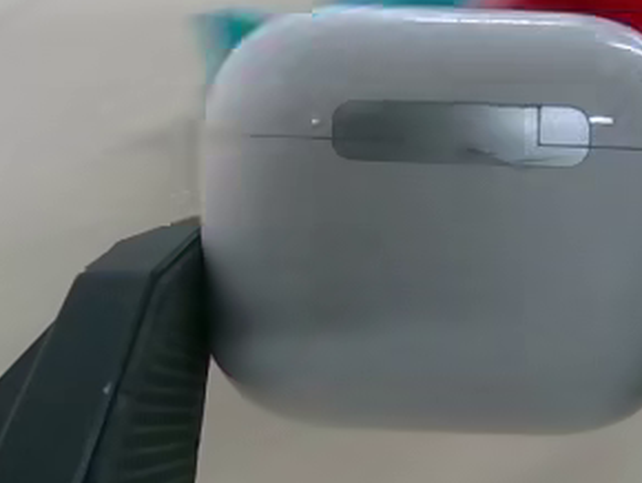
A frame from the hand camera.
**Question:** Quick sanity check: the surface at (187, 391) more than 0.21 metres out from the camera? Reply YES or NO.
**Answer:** NO.

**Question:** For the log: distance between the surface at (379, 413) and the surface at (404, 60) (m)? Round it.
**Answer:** 0.04 metres.

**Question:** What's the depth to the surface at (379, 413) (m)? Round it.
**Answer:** 0.09 metres.

